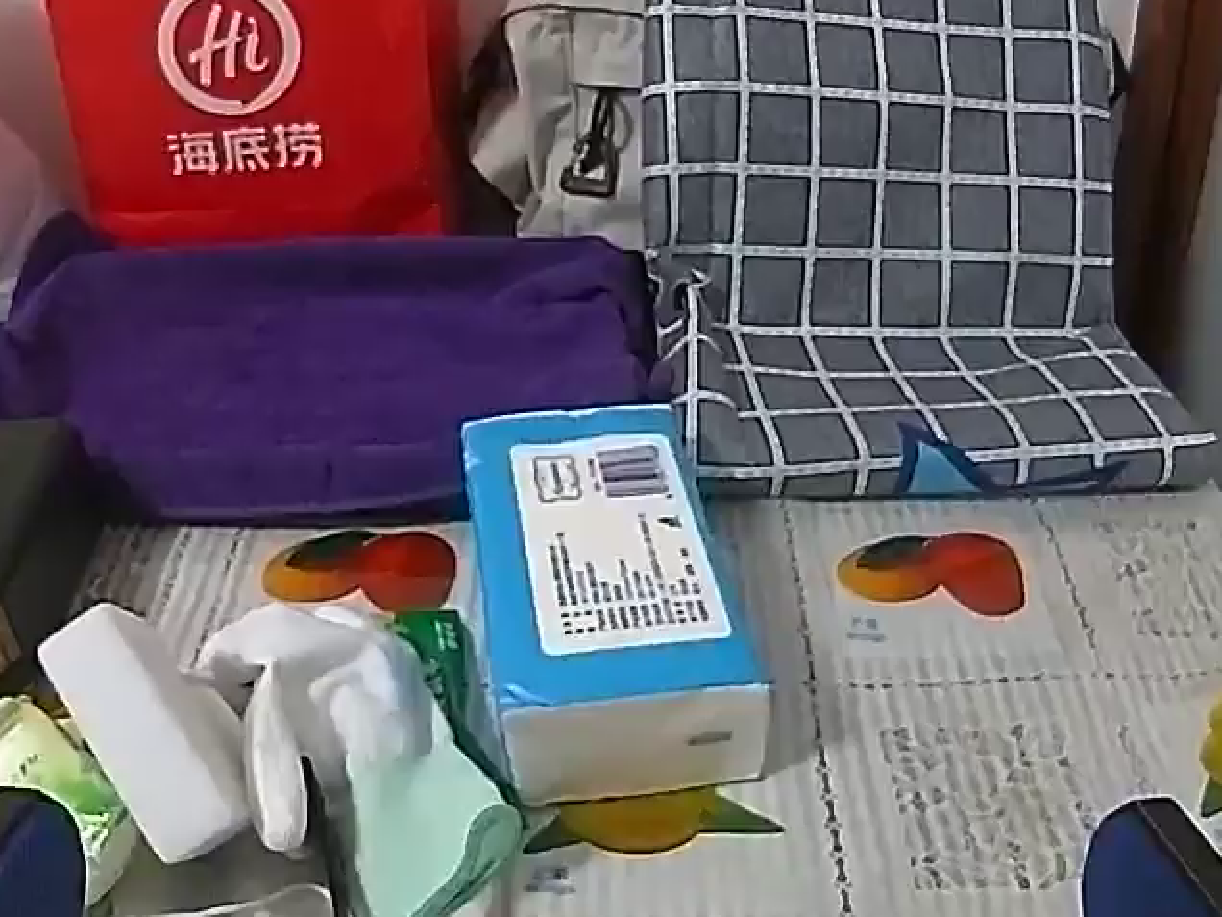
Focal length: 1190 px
| width of the blue tissue pack near (x=619, y=660) in scene | 9 centimetres |
| the blue tissue pack near (x=619, y=660) depth (from camera) | 38 centimetres |
| distance from camera to the purple towel near (x=289, y=381) | 62 centimetres |
